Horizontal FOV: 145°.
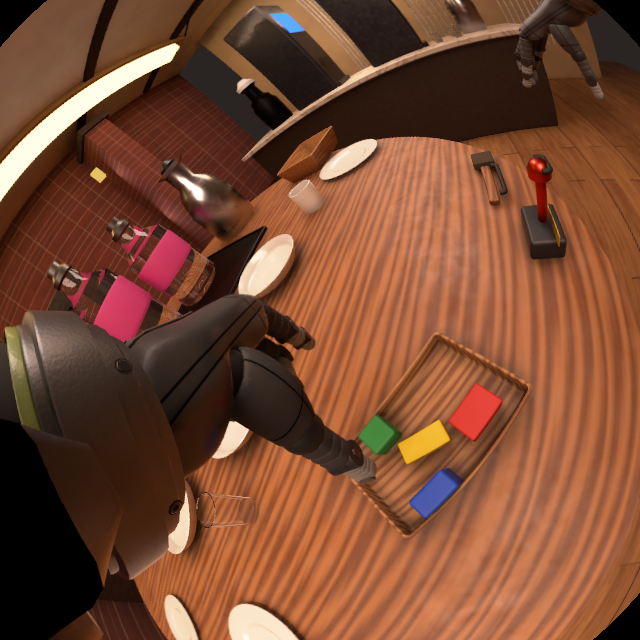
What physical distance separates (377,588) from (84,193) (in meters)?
3.98

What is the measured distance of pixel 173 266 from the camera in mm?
897

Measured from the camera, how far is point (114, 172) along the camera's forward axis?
1.97 metres

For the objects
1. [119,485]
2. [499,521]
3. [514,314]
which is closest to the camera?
[119,485]

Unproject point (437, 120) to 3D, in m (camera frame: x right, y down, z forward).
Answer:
(1.006, -1.708, 1.531)

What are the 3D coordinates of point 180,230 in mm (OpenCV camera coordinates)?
(-1874, -1203, 2907)

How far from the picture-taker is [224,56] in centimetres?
220.2

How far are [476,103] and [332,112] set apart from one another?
1284 mm

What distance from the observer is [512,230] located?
1.022 ft

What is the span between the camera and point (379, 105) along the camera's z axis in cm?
159.1

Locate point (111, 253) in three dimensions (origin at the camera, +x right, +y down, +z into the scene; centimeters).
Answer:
(-256.3, -81.7, 230.1)

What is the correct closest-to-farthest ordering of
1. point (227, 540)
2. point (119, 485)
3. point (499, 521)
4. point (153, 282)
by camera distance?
point (119, 485), point (499, 521), point (227, 540), point (153, 282)

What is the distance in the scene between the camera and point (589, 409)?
0.15m

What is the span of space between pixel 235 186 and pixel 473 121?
3552 millimetres

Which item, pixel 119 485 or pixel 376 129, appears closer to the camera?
pixel 119 485

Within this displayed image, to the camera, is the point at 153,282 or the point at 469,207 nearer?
the point at 469,207

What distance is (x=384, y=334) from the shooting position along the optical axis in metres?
0.39

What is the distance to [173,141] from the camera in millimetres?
2735

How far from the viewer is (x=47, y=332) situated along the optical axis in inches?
0.98

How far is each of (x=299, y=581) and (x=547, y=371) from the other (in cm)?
45.7

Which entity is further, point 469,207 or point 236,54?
point 236,54

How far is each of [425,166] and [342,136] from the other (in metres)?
2.03

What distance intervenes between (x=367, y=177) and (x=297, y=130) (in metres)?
2.06
